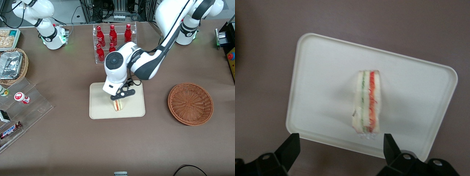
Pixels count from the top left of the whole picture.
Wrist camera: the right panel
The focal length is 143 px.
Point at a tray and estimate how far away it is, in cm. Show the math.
Position in the image: (320, 59)
Edge pixels: (291, 81), (443, 119)
Apparent span = sqrt((443 - 291)^2 + (119 - 81)^2) = 157 px
Physical span: about 38.8 cm
Distance = focal length * physical span / apparent span = 143 * 38.8 / 157 = 35.3 cm
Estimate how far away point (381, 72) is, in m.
0.34
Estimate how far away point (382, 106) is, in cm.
35.4
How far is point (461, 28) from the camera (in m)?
0.31
